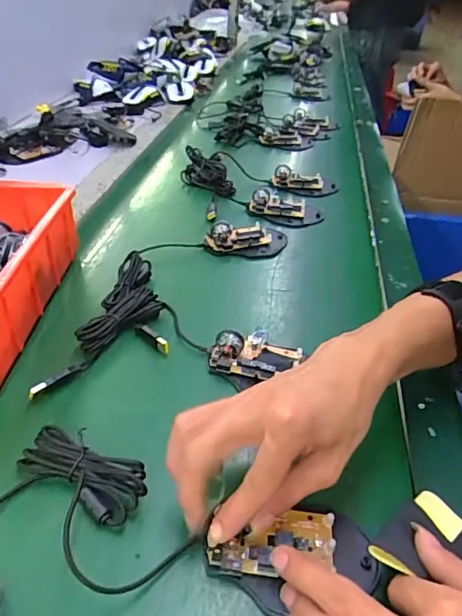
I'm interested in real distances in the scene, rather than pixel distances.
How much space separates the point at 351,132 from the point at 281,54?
0.62 metres

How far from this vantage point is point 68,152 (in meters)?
0.87

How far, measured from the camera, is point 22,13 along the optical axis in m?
1.21

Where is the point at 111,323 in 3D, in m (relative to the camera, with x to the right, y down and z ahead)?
(-0.114, 0.015, 0.465)

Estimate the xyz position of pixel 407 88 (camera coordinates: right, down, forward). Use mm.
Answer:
(480, -596, 1317)

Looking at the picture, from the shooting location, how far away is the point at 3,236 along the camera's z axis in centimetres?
52.8

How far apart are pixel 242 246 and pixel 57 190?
0.23m

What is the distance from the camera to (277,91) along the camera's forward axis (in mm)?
1235

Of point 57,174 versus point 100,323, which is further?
point 57,174

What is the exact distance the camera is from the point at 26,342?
459mm

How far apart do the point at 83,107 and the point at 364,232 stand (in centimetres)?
68.4

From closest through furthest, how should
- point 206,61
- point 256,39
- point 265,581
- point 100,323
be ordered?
1. point 265,581
2. point 100,323
3. point 206,61
4. point 256,39

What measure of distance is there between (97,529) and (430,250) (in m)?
0.75

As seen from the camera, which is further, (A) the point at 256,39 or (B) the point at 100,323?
(A) the point at 256,39

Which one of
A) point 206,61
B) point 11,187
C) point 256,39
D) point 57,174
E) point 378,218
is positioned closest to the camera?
point 11,187

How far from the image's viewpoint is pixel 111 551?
31.6cm

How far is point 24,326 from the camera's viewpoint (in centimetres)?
45.7

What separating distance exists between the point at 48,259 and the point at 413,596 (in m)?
0.43

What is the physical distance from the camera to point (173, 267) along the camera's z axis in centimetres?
58.5

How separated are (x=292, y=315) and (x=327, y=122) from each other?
692mm

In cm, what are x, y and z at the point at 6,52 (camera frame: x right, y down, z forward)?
(-61.7, -70.2, 133.5)

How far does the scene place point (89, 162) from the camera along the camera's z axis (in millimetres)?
877

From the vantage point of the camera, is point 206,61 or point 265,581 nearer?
point 265,581
